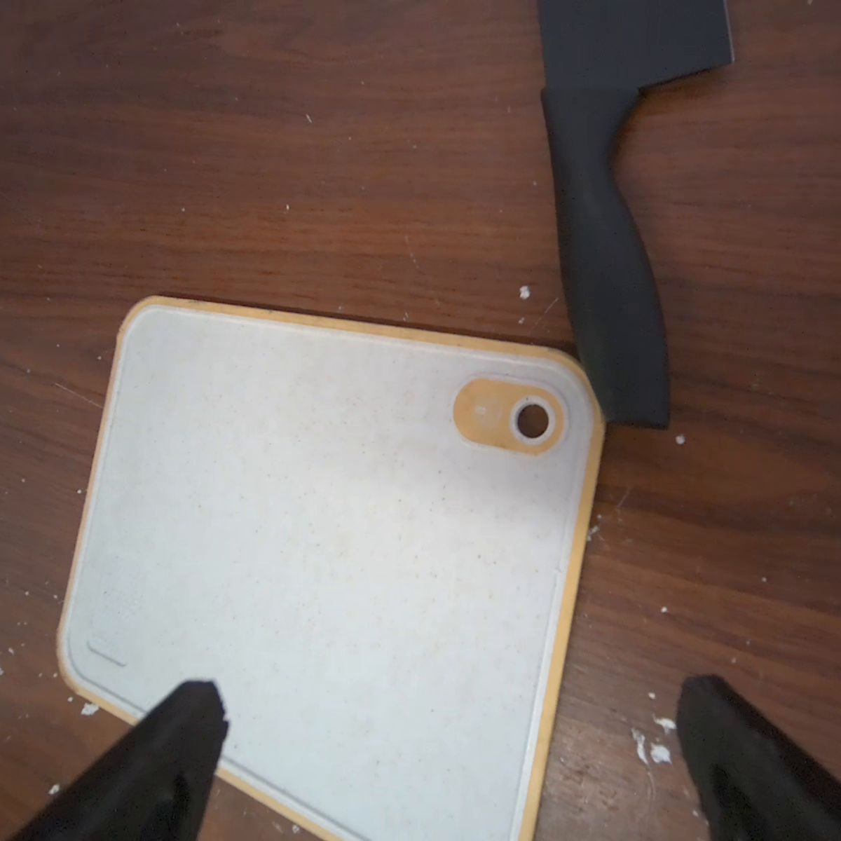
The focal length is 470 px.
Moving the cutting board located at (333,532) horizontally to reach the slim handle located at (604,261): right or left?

right

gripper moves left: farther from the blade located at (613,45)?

Yes.

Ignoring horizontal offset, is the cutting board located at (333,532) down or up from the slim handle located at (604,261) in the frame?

down

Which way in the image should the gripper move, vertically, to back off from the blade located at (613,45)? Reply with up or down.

down

